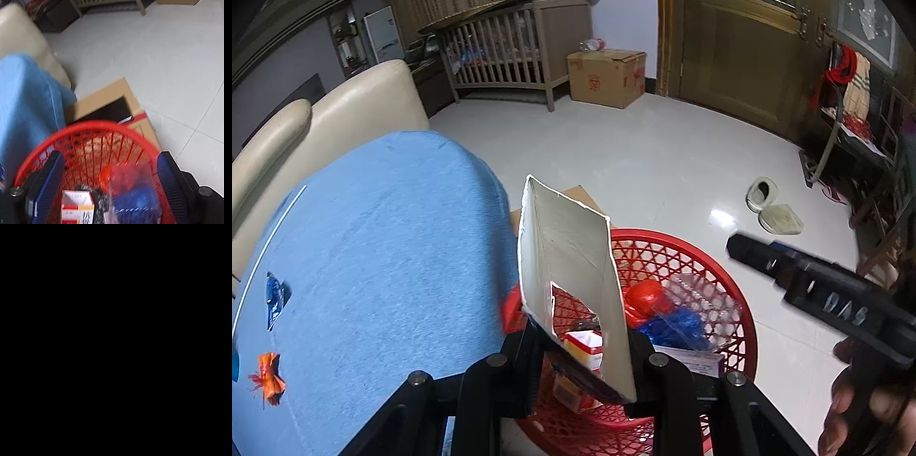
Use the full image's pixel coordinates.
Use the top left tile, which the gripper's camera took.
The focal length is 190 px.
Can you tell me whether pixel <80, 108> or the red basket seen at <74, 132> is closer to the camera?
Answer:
the red basket seen at <74, 132>
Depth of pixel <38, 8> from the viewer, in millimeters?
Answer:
2399 mm
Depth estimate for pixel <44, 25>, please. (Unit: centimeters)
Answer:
258.4 cm
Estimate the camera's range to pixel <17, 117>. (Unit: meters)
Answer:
0.299 m
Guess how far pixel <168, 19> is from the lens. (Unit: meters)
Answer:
1.460 m
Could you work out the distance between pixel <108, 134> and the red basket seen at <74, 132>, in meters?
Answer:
0.052 m
